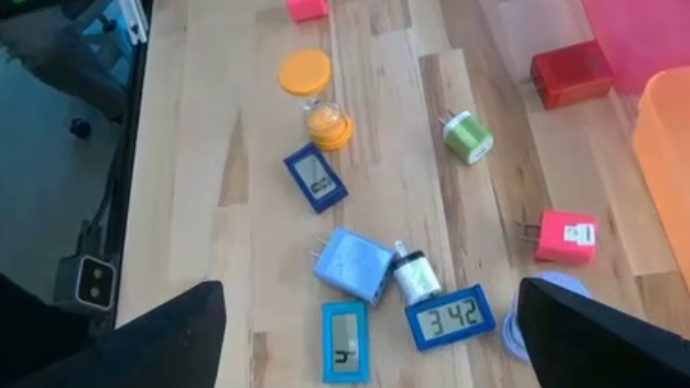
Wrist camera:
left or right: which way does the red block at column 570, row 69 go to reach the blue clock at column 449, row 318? Left.
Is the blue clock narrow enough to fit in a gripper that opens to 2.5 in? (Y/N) Y.
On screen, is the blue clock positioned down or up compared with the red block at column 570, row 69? Down.
